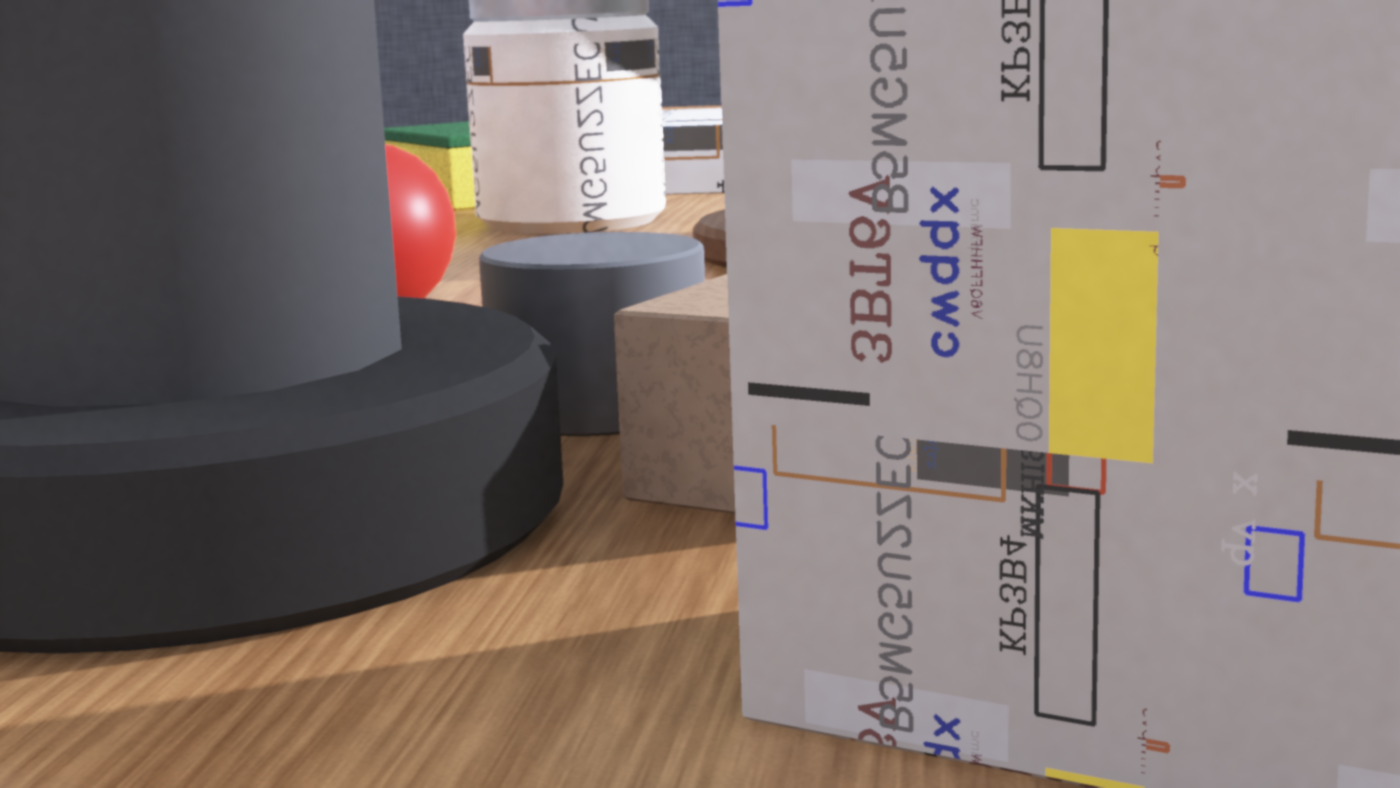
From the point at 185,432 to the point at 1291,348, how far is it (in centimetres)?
17.0

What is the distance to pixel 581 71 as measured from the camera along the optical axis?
72.3 centimetres

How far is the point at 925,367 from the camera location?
21.4cm

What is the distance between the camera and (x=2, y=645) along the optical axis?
0.902 feet

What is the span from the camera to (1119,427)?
0.667 ft

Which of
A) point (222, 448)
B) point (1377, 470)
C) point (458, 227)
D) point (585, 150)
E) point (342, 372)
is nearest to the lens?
point (1377, 470)

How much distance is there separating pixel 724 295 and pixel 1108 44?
0.163 metres

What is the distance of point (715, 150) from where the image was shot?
86.5cm

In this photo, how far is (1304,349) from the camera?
191 millimetres

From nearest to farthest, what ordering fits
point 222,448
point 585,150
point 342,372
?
point 222,448, point 342,372, point 585,150

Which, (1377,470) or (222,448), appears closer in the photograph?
(1377,470)

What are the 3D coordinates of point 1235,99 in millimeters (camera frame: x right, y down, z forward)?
(59, -33, 188)

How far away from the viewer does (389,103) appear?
3252mm

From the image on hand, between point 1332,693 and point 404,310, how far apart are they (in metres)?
0.230

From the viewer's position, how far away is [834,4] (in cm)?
21.0

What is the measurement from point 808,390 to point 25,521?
0.129 metres

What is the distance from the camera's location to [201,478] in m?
0.268

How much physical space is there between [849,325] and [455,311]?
0.552ft

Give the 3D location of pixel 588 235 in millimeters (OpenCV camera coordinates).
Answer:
(-29, -41, 436)

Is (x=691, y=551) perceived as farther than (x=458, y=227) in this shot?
No

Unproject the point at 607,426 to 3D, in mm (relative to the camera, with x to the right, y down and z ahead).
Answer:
(-22, 8, 398)

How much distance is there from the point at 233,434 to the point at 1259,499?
6.25 inches

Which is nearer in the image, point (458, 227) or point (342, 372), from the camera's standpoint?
point (342, 372)
